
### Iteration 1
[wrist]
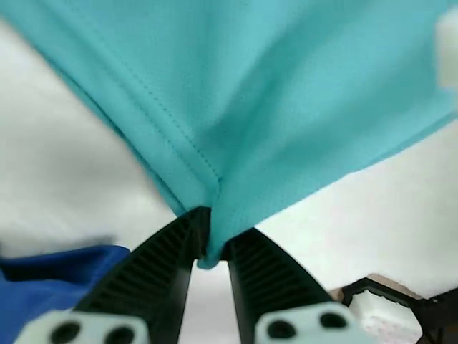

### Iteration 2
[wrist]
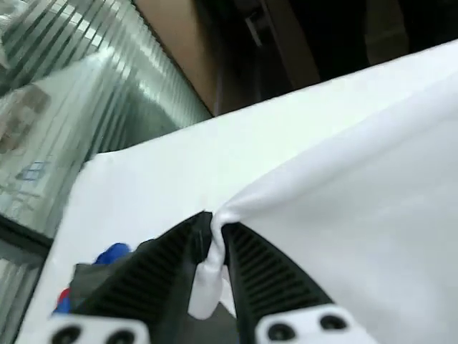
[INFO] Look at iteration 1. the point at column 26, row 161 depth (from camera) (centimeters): 13.4
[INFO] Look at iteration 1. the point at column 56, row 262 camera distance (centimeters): 16.0
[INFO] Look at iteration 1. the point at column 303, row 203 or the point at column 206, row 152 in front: point at column 206, row 152
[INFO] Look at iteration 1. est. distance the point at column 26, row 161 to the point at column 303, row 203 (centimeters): 12.6
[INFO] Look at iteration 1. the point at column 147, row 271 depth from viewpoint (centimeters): 9.4
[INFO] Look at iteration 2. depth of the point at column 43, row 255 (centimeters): 53.6
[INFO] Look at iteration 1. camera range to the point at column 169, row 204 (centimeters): 14.5
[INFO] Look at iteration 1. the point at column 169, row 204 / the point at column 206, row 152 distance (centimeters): 3.0
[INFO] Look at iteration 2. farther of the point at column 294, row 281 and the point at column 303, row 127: point at column 303, row 127
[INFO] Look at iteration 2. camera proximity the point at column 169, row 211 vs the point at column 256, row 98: point at column 169, row 211
